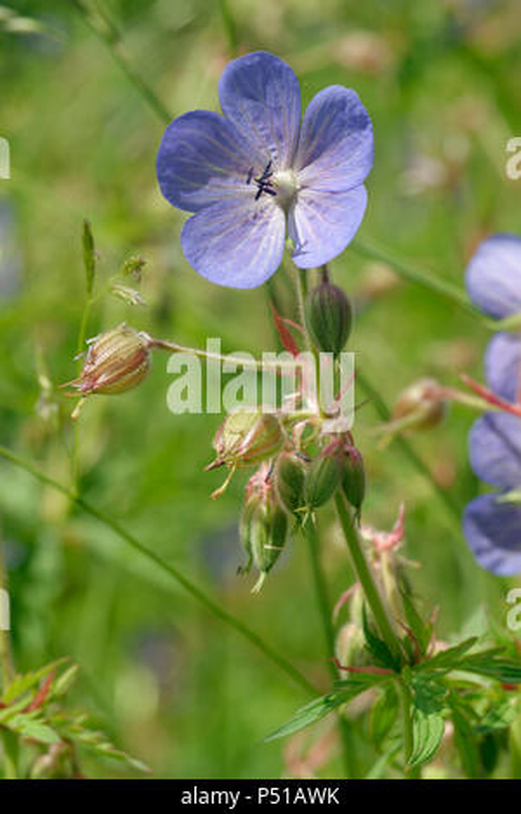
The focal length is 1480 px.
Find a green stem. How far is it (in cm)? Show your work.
Pixel: (327, 637)
Edge pixels: (309, 519), (351, 776)
Apparent size = √((351 − 309)² + (776 − 519)²) = 260 px
Physical size ≈ 4.7 cm
Depth = focal length × physical size ÷ apparent size = 1480 × 4.7 ÷ 260 = 26.8 cm
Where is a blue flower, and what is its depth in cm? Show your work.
Pixel: (266, 174)
Edge pixels: (200, 273), (332, 85)
Apparent size = √((332 − 200)² + (273 − 85)²) = 230 px
Physical size ≈ 3.5 cm
Depth = focal length × physical size ÷ apparent size = 1480 × 3.5 ÷ 230 = 22.5 cm
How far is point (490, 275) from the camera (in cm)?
25.4
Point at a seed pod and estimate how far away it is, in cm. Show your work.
Pixel: (263, 525)
Edge pixels: (261, 587), (263, 464)
Apparent size = √((263 − 261)² + (587 − 464)²) = 123 px
Physical size ≈ 1.9 cm
Depth = focal length × physical size ÷ apparent size = 1480 × 1.9 ÷ 123 = 22.9 cm
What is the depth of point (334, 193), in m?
0.23
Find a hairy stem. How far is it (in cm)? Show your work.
Pixel: (367, 577)
Edge pixels: (337, 492), (396, 656)
Apparent size = √((396 − 337)² + (656 − 492)²) = 174 px
Physical size ≈ 2.7 cm
Depth = focal length × physical size ÷ apparent size = 1480 × 2.7 ÷ 174 = 23.0 cm
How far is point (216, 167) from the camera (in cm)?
23.0
